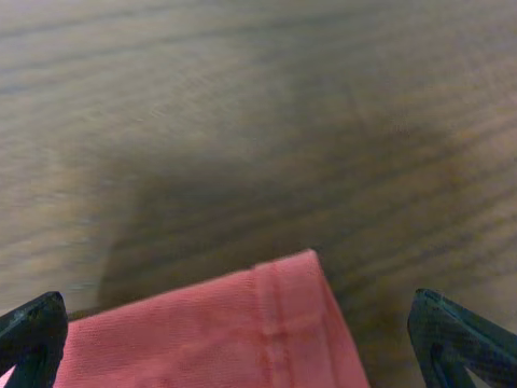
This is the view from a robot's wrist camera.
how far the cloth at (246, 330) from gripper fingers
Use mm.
15 mm
